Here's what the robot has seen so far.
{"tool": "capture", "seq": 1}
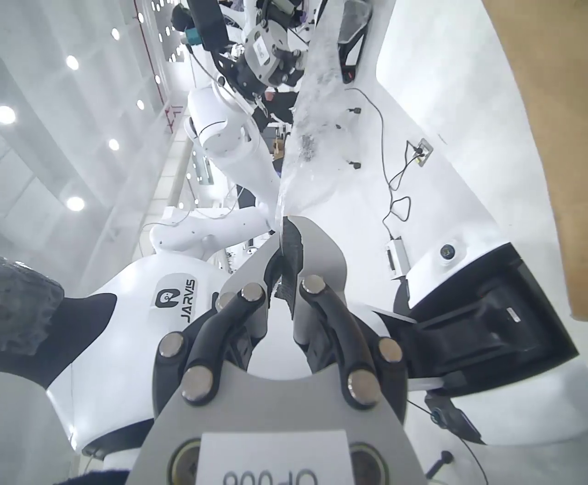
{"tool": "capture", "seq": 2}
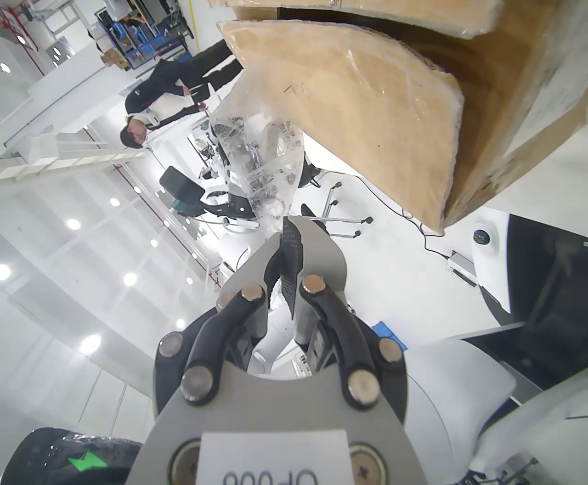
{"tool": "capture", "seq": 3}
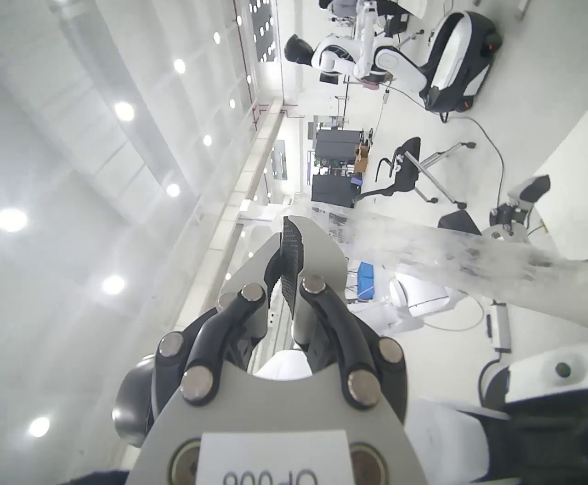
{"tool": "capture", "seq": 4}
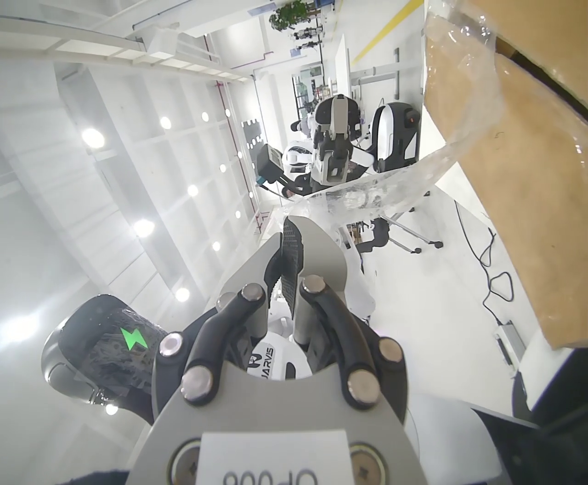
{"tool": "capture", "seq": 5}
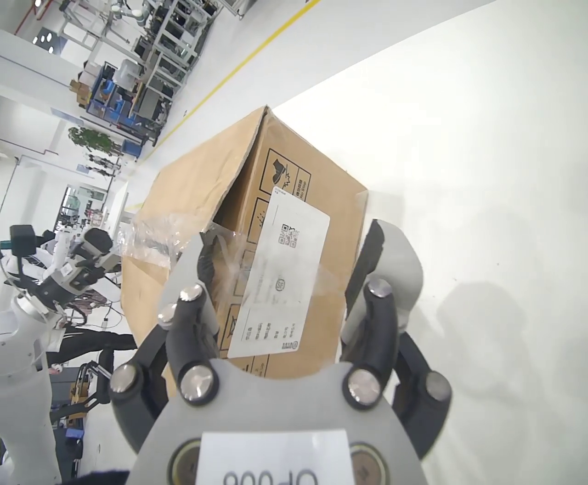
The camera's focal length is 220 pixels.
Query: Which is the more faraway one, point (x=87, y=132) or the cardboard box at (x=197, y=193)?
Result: point (x=87, y=132)
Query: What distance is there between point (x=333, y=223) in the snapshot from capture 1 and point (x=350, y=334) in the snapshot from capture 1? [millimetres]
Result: 2476 millimeters
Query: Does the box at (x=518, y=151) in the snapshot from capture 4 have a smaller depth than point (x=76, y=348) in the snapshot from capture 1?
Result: yes
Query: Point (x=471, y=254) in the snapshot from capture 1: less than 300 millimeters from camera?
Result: no
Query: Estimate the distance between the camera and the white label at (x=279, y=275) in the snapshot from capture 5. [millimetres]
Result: 181 millimeters
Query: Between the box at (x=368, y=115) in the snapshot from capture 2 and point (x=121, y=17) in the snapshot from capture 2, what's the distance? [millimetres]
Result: 6242 millimeters
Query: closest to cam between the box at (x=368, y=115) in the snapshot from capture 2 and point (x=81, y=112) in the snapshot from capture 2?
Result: the box at (x=368, y=115) in the snapshot from capture 2
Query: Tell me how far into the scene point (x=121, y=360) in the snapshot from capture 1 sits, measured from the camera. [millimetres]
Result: 267 millimeters
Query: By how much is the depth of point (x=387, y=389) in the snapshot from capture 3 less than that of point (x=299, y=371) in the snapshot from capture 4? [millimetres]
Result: 358 millimeters
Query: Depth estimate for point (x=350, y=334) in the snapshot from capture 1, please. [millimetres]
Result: 69 millimeters
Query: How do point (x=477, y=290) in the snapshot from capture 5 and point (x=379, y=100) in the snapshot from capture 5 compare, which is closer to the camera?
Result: point (x=477, y=290) in the snapshot from capture 5
